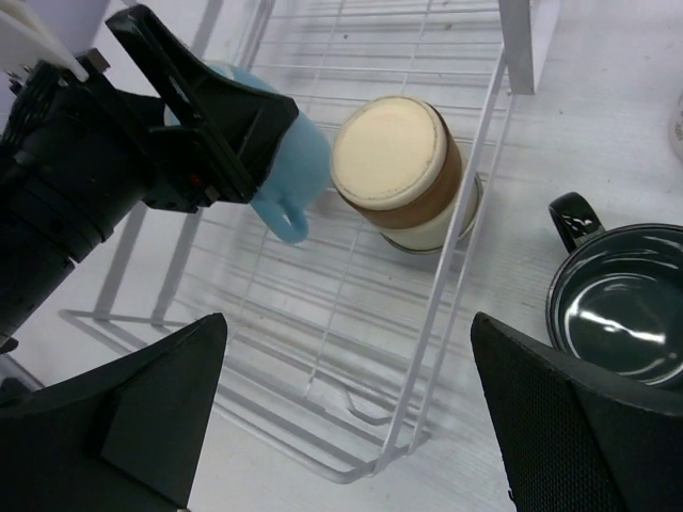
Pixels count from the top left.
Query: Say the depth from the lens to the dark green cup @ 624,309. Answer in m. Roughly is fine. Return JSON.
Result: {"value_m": 0.26}
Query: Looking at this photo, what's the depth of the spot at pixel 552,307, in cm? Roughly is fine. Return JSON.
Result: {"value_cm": 21}
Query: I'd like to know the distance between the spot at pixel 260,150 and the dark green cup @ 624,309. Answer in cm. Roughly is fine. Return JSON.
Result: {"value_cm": 24}
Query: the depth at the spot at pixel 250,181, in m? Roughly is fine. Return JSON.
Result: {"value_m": 0.22}
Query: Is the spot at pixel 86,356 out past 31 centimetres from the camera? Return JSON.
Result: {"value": true}
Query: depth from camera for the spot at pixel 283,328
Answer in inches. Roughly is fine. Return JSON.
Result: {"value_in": 15}
